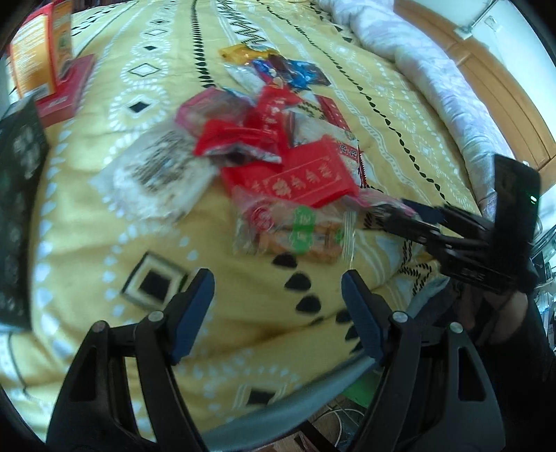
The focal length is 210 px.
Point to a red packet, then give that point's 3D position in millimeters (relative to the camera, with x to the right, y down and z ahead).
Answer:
(306, 177), at (26, -36, 172)

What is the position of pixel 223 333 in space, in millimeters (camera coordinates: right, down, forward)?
(-31, 68, 114)

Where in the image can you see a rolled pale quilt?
(448, 87)

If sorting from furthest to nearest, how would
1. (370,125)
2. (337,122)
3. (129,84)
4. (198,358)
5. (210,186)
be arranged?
1. (370,125)
2. (337,122)
3. (129,84)
4. (210,186)
5. (198,358)

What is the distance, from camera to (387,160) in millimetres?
278

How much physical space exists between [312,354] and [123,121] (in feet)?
0.873

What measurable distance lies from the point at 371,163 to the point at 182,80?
0.273 m

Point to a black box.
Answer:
(17, 216)

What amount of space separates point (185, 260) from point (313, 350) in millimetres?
108

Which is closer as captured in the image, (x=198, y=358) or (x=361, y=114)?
(x=198, y=358)

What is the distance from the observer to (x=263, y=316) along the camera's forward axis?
0.413ft

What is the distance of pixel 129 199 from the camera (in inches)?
4.53

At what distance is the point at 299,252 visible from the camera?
150 mm

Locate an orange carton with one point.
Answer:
(38, 58)

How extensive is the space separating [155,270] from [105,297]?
0.133 ft

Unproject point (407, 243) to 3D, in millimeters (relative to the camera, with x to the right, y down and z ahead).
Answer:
(140, 24, 193)

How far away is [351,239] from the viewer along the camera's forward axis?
175 millimetres

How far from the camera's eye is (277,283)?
138mm

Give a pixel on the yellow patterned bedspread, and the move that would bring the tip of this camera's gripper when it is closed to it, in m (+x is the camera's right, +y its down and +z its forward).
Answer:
(104,243), offset (-0.116, -0.020, -0.020)

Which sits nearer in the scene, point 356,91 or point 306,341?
point 306,341

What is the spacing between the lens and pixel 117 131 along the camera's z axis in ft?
0.497

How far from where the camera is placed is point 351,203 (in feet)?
0.599
